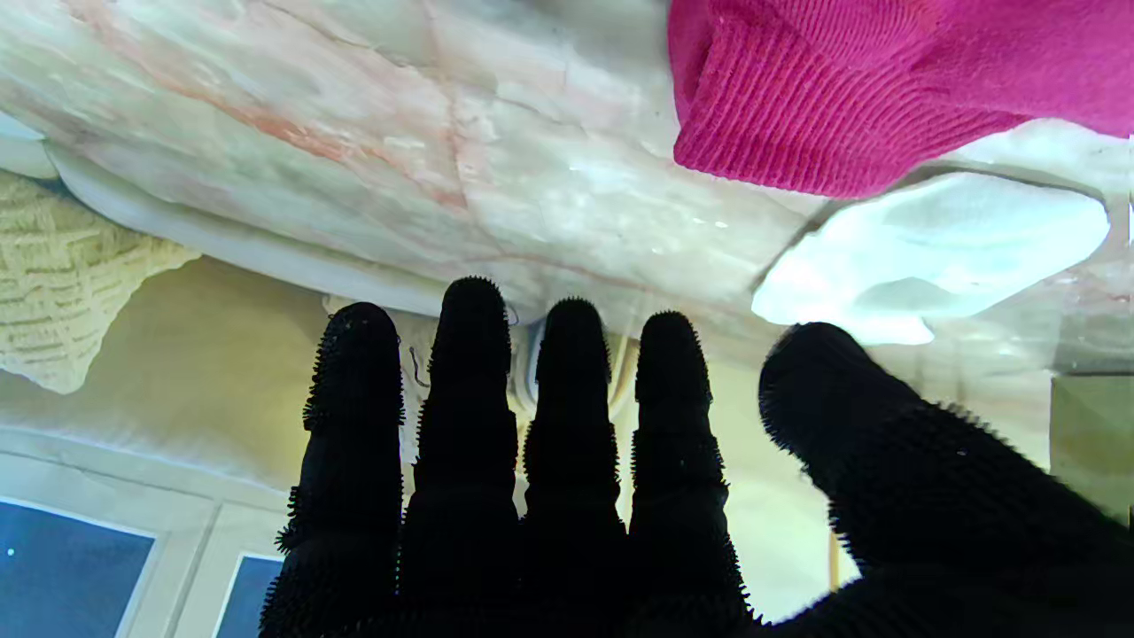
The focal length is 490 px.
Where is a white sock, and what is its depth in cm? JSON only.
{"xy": [931, 247], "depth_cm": 18.3}
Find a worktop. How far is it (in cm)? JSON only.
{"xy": [354, 132], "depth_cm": 23.2}
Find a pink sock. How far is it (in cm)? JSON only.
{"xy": [842, 97], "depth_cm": 10.4}
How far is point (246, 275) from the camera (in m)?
0.51
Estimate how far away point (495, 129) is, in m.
0.19
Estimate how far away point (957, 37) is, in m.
0.09
